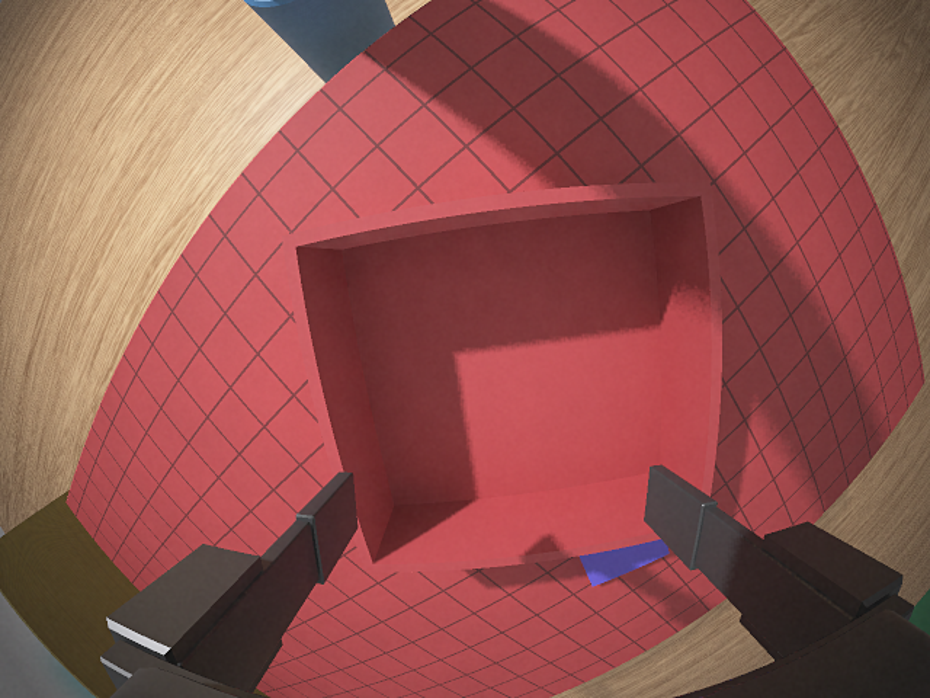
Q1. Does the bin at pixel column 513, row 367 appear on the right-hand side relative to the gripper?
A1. yep

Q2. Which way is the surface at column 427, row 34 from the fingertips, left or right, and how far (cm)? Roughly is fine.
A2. left: 4

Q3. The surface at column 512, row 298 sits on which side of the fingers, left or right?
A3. right

